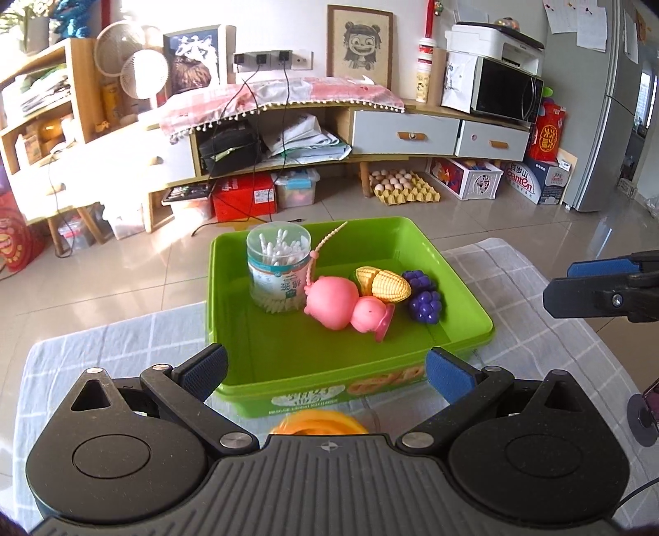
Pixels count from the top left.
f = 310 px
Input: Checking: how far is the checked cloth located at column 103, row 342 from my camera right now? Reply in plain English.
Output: Measured from the camera, the checked cloth located at column 103, row 342 is 11.5 in away.
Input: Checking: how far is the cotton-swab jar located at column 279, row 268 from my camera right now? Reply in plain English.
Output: Measured from the camera, the cotton-swab jar located at column 279, row 268 is 11.7 in away.
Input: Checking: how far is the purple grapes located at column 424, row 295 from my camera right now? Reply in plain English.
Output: Measured from the camera, the purple grapes located at column 424, row 295 is 12.7 in away.
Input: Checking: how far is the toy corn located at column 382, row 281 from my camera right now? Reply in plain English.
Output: Measured from the camera, the toy corn located at column 382, row 281 is 12.5 in away.
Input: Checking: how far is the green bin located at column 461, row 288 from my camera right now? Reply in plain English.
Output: Measured from the camera, the green bin located at column 461, row 288 is 11.9 in away.
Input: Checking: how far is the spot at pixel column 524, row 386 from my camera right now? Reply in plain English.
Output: Measured from the camera, the spot at pixel column 524, row 386 is 3.2 in away.
